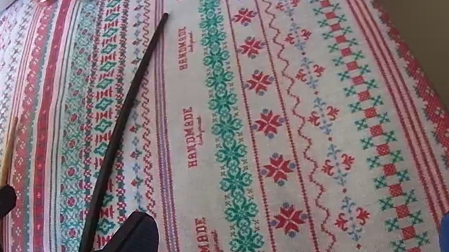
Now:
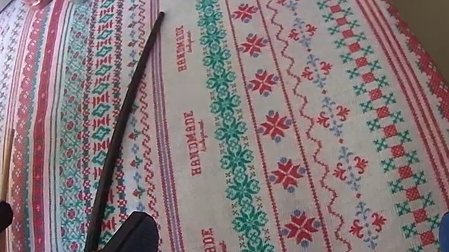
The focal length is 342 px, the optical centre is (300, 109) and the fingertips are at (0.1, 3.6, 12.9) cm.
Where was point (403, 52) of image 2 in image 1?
[393, 58]
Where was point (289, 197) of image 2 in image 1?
[279, 190]
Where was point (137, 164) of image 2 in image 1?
[136, 156]
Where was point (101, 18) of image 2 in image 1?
[107, 17]
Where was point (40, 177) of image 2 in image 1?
[42, 165]
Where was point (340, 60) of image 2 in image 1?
[332, 64]
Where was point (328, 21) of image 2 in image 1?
[323, 26]
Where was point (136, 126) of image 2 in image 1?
[137, 120]
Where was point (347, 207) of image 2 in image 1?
[334, 201]
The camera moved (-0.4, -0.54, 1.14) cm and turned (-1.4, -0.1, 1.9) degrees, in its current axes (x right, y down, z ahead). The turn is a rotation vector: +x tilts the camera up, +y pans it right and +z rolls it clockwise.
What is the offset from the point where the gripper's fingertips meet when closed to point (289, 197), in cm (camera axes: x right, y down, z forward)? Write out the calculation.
Same point in image 1: (279, 190)
Lens distortion: small
Corrected for the turn = (279, 190) rotated by (1.4, 0.1, -1.9) degrees = (282, 182)
Parallax in y = 182 - 197 = -15 px
Pixels from centre = 182 - 109 = 73 px
Depth = (focal length * move down - pixels from centre * move ahead) / parallax = (342 * (-0.54) - 73 * 1.14) / (-15) = (-184.68 - 83.22) / (-15) = -267.9 / (-15) = 17.9 cm
Right of the camera = (x - centre x) * depth / focal length = (289 - 300) * 17.9 / 342 = -0.6 cm
Down from the camera = (y - centre y) * depth / focal length = (197 - 109) * 17.9 / 342 = 4.6 cm
From the fingertips = (right, down, depth) - fingertips = (-0.6, 4.6, 17.9) - (0.1, 3.6, 12.9) = (-0.7, 1.0, 5.0) cm
Is that point where the fingertips would close? no
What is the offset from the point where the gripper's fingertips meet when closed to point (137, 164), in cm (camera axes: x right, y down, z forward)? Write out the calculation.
Same point in image 1: (136, 156)
Lens distortion: too large to triangulate
Depth by eye: about 19.0 cm
Right of the camera: about -10.0 cm
Down from the camera: about 3.4 cm
From the fingertips = (right, down, depth) - fingertips = (-10.0, 3.4, 19.0) - (0.1, 3.6, 12.9) = (-10.1, -0.2, 6.1) cm
Is that point where the fingertips would close? no
